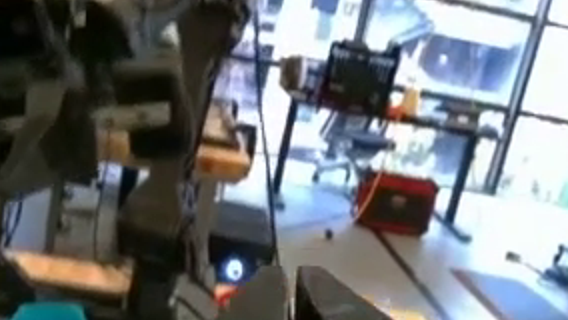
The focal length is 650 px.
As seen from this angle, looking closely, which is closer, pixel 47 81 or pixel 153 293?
pixel 47 81

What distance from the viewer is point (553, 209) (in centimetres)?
531.4

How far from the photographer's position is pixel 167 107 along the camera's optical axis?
1.238ft

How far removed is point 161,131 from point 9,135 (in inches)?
3.39

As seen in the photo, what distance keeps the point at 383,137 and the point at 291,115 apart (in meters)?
0.704

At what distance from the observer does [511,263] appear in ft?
15.599

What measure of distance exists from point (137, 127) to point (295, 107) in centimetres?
436.1

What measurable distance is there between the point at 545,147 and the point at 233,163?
4332 mm

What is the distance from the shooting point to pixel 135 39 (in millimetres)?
476

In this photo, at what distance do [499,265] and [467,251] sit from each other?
253mm

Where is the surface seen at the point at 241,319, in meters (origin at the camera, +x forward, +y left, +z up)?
(0.082, 0.006, -0.020)

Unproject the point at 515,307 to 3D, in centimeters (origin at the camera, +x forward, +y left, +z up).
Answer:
(388.7, -135.8, -87.1)

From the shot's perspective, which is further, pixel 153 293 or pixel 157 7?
pixel 153 293

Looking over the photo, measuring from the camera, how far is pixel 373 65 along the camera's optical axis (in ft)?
15.254

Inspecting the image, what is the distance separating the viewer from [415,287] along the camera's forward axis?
382.1 cm

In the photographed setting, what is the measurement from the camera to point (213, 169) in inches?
60.04

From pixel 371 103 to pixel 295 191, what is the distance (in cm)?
92.0

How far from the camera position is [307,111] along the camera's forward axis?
4.874 metres

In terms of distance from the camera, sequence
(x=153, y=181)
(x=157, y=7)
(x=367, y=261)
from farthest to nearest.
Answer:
1. (x=367, y=261)
2. (x=153, y=181)
3. (x=157, y=7)

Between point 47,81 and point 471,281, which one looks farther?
point 471,281

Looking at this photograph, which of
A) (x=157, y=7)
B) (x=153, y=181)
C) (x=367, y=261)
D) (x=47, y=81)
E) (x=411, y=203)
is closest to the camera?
(x=47, y=81)

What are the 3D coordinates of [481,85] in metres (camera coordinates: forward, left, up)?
(5.237, -1.533, 0.582)

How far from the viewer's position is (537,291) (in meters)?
4.272
